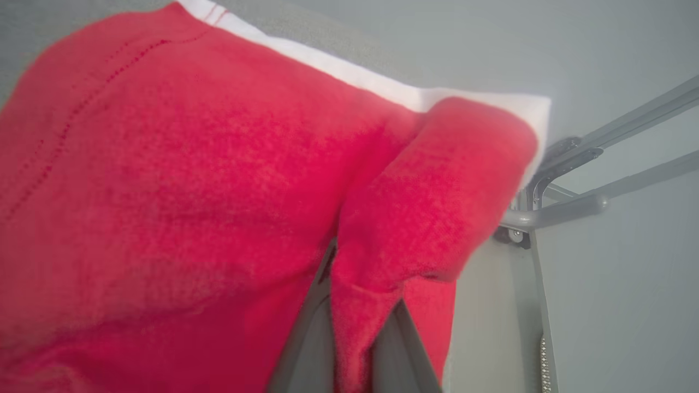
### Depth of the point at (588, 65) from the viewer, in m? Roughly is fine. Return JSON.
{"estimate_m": 0.44}

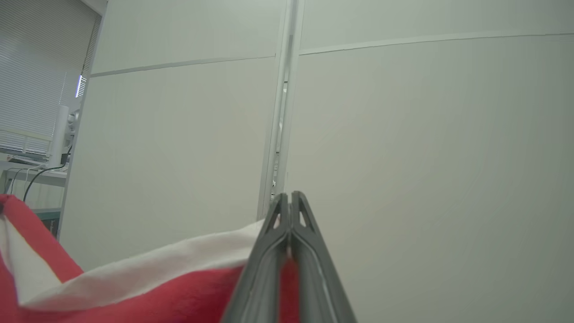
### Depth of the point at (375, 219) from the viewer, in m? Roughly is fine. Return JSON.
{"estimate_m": 0.48}

